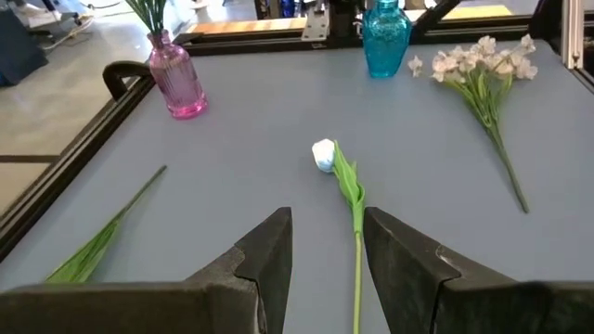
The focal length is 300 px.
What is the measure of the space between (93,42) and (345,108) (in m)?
3.814

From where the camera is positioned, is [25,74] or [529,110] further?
[25,74]

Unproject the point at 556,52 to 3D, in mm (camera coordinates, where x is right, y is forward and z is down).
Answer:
(438, 508, -201)

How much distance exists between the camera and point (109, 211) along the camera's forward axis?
366 millimetres

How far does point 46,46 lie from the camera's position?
10.361 feet

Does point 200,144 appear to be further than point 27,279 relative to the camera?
Yes

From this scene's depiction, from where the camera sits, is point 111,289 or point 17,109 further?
point 17,109

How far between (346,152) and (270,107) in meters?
0.164

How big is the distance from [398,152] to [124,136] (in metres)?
0.413

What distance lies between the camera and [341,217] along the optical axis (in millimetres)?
325

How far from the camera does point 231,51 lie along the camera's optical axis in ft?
2.096

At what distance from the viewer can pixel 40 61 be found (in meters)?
2.893

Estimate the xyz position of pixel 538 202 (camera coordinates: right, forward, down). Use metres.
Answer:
(0.250, 0.311, 0.034)

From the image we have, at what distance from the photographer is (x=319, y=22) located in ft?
2.145

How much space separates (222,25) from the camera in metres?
0.750

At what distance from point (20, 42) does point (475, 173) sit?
12.573 feet

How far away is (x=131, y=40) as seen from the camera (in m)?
3.150

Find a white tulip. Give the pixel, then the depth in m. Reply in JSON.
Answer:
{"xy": [324, 155], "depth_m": 0.357}
